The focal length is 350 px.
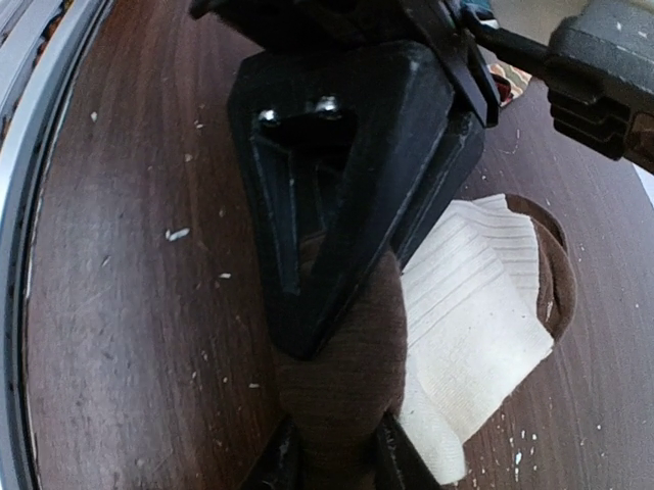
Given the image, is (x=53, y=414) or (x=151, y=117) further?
(x=151, y=117)

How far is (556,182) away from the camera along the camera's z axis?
0.235 meters

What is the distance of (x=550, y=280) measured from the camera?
16.2 centimetres

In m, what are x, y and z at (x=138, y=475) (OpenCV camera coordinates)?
(-0.056, 0.068, 0.074)

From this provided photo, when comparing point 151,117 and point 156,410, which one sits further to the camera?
point 151,117

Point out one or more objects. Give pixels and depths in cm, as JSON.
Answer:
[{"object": "brown cuff", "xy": [558, 277], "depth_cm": 16.8}]

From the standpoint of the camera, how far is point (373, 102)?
71 mm

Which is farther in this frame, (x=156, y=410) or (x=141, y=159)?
(x=141, y=159)

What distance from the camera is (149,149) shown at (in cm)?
11.6

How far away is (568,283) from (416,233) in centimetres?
14.1

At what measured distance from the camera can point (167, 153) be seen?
0.388ft

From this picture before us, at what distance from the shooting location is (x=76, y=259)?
3.59 inches

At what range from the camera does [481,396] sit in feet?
0.366

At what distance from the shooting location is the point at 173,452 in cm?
8.2

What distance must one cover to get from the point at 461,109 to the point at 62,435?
14.9cm

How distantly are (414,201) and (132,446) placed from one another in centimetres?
10.7

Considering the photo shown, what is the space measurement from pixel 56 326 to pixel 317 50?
0.110 metres

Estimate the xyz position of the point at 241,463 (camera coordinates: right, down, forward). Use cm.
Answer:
(-2.7, 6.7, 8.8)
